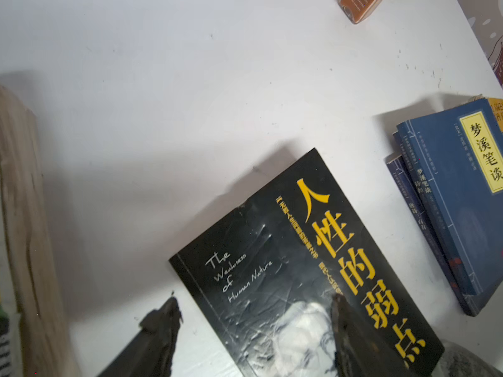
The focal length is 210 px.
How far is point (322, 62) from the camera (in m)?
0.258
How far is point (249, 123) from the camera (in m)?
0.206
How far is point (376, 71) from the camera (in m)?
0.289
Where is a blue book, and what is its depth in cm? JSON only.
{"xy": [485, 219], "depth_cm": 23.9}
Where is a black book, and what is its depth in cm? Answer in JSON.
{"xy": [290, 250], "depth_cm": 17.0}
